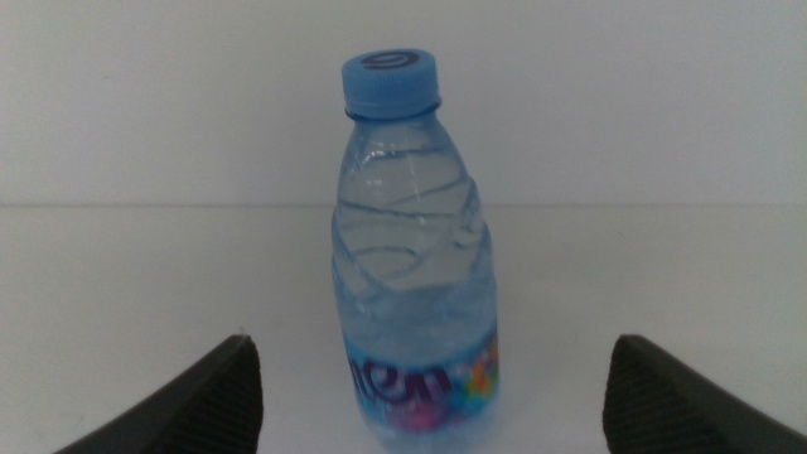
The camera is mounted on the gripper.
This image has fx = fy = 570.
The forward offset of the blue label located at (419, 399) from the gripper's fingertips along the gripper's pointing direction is 8.7 cm.
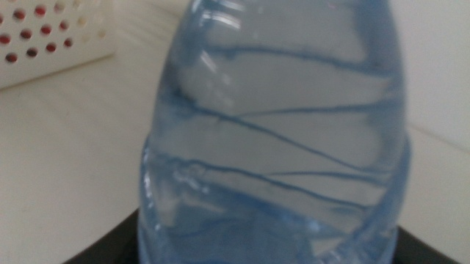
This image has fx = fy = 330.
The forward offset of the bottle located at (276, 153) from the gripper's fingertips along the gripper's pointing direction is 11.5 cm.
